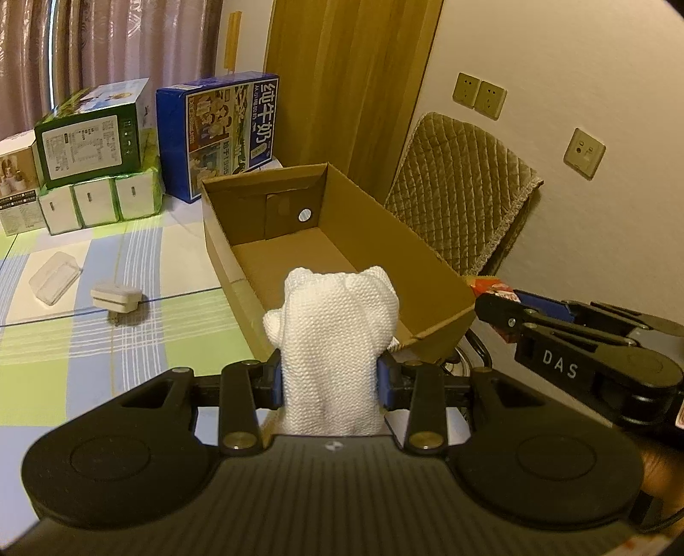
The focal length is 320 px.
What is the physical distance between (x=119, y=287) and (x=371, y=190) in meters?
0.896

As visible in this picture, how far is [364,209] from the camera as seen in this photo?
0.462 m

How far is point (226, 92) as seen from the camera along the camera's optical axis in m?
0.520

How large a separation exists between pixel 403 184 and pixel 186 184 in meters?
0.646

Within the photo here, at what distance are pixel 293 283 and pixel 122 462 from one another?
0.104m

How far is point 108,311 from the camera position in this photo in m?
0.370

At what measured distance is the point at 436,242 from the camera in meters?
0.871

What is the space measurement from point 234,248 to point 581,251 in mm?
732

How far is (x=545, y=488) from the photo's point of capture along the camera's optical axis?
3.8cm

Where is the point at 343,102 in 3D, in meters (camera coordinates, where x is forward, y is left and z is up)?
(0.808, -0.028, 0.474)

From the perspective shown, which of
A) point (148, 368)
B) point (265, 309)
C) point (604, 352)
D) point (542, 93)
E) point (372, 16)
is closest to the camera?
point (604, 352)

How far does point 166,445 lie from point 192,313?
1.263 ft

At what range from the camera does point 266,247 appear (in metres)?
0.524

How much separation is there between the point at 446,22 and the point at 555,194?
604 mm

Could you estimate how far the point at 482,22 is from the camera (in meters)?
0.599

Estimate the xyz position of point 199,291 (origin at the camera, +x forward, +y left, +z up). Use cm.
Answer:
(43.4, 19.3, -2.8)

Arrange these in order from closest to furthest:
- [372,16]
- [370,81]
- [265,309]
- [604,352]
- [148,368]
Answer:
[604,352]
[148,368]
[265,309]
[372,16]
[370,81]

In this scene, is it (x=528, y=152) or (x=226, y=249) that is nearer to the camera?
(x=226, y=249)

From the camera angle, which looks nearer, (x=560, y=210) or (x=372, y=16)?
(x=560, y=210)

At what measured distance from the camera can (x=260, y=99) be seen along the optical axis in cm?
61.7

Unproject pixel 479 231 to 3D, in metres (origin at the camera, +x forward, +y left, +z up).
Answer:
(0.736, -0.361, 0.102)

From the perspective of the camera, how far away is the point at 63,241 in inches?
17.30
